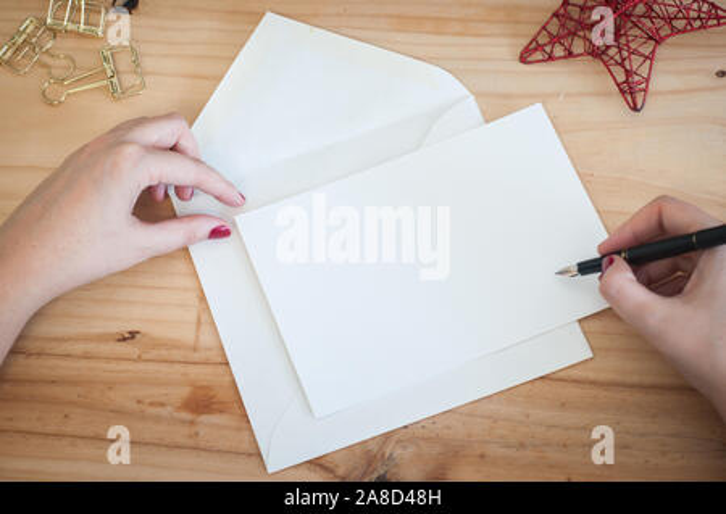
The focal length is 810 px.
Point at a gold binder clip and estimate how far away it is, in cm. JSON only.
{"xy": [105, 81], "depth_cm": 46.1}
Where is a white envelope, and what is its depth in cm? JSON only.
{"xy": [304, 149], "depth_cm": 44.8}
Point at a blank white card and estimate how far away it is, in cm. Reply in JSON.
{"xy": [426, 260], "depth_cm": 42.4}
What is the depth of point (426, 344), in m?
0.416
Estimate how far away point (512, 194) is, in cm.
43.0
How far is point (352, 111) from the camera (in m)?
0.450
